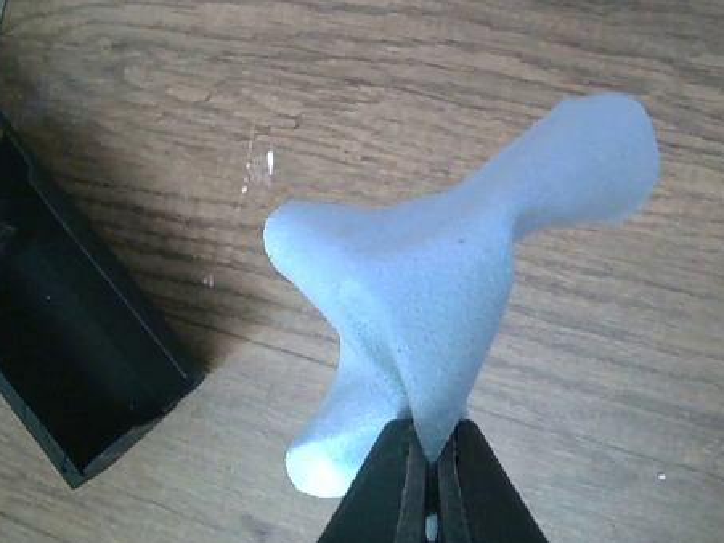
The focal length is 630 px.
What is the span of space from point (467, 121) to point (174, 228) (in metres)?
0.147

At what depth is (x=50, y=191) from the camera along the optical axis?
0.309 metres

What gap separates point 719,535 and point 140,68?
1.061 feet

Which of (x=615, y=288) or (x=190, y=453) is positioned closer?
(x=615, y=288)

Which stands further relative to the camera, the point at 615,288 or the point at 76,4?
the point at 76,4

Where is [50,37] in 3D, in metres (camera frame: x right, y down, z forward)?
(-0.151, -0.114, 0.310)

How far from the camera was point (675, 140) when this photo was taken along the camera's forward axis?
0.228 meters

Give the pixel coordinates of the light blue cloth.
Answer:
[439,278]

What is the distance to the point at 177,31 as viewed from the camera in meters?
0.288

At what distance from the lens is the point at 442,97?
10.01 inches

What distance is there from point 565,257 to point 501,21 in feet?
0.324

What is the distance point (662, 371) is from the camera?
0.797ft

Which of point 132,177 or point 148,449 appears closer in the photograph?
point 132,177

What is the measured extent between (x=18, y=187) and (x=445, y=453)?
0.300 m

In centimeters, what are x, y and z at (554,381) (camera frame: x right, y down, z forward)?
(8.0, 4.6, 25.7)

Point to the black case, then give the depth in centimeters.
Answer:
(53, 342), 32.7 centimeters

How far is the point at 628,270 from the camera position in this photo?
24.1 centimetres

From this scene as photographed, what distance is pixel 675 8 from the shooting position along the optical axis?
221 millimetres

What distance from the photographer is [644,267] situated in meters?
0.239
